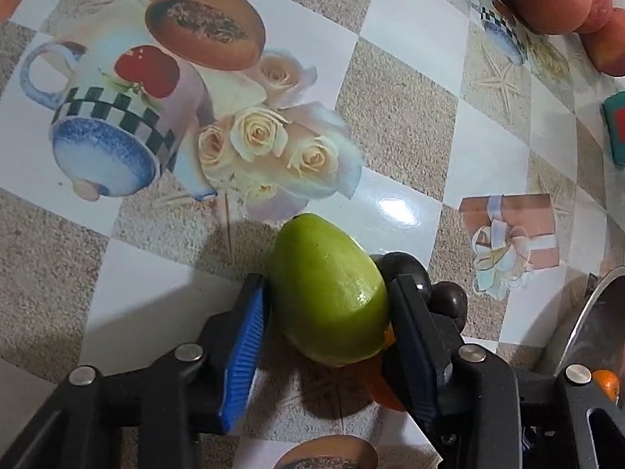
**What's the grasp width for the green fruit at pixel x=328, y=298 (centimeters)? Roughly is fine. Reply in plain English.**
Edge to edge, the green fruit at pixel x=328, y=298 spans 4 centimetres.

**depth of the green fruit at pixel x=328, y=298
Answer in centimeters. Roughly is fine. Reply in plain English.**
The range from the camera to the green fruit at pixel x=328, y=298 is 10 centimetres.

